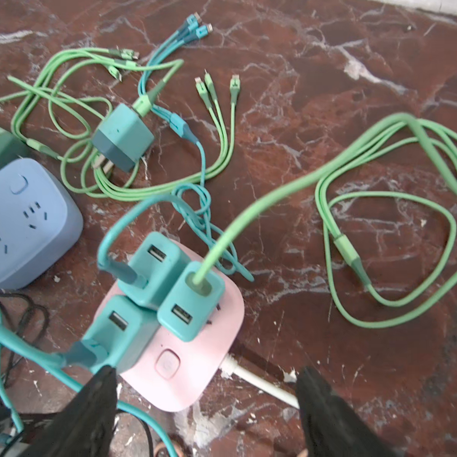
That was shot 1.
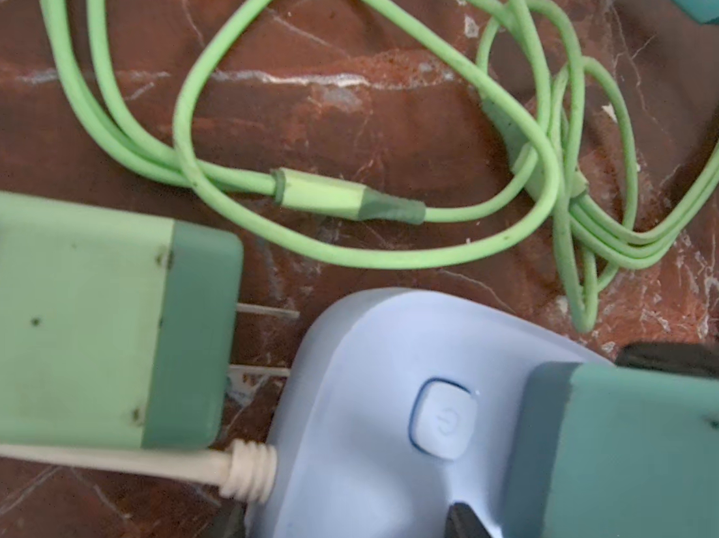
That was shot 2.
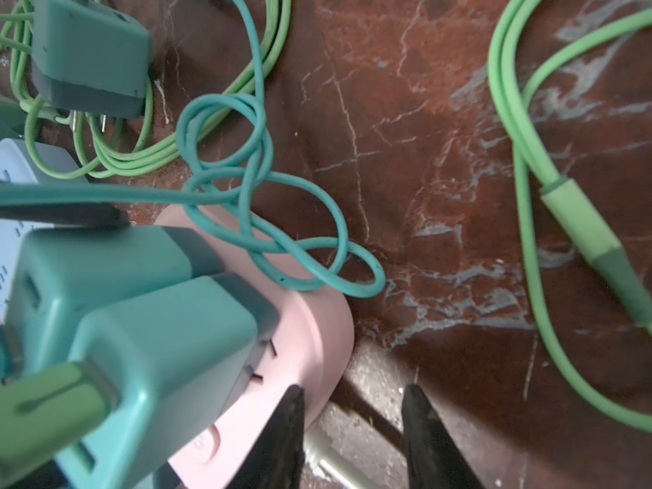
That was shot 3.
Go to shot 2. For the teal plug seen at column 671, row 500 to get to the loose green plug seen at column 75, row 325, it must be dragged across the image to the left.
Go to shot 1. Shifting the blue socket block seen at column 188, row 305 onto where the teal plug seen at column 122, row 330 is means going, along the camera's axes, 3.7 cm left, 1.3 cm down and 0.1 cm back.
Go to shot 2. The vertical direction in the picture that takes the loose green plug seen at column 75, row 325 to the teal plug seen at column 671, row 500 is down.
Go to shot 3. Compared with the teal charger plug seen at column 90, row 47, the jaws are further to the right in the image.
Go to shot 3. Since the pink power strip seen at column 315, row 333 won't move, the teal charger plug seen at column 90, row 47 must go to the right in the image to meet it.
